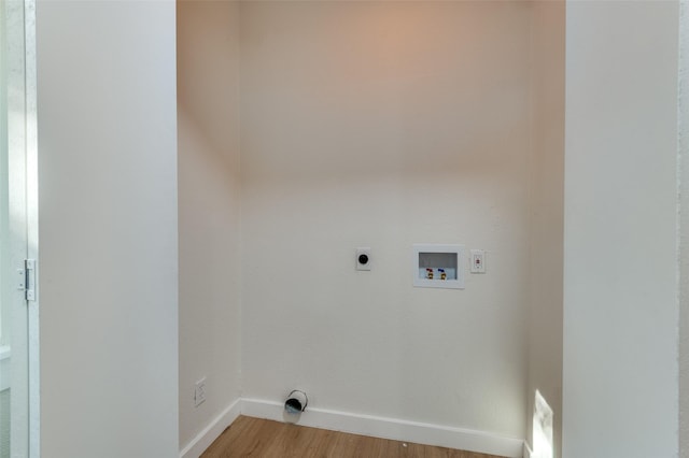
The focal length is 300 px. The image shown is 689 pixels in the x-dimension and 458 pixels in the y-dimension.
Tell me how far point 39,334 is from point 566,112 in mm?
1673

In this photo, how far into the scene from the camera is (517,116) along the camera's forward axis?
1568mm

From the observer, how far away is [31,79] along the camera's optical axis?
0.66 metres

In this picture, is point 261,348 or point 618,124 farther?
point 261,348

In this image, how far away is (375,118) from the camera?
5.67 ft

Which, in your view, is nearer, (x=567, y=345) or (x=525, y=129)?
(x=567, y=345)

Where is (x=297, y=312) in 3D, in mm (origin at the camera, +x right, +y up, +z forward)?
(-291, -518, 1850)

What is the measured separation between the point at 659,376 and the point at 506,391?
1237mm

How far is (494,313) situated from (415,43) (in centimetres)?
155

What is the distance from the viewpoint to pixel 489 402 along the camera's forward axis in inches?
63.1

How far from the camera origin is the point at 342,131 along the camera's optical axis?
177 cm

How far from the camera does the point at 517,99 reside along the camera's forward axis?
1565mm

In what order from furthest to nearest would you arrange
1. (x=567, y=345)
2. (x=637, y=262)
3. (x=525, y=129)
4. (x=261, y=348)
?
(x=261, y=348) > (x=525, y=129) > (x=567, y=345) > (x=637, y=262)

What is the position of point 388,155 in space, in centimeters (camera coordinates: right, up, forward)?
(25, 42, 172)

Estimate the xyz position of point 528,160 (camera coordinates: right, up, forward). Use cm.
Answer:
(96, 36, 156)

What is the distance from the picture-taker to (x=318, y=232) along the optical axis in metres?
1.82

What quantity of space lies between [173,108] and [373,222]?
1107 mm

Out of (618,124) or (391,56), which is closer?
(618,124)

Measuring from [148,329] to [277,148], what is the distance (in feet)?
4.06

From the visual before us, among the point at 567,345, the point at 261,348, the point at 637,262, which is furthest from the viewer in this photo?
the point at 261,348

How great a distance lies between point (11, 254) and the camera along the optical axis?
0.69 meters

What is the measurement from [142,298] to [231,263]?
0.90 metres

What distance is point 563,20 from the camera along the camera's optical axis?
1192mm
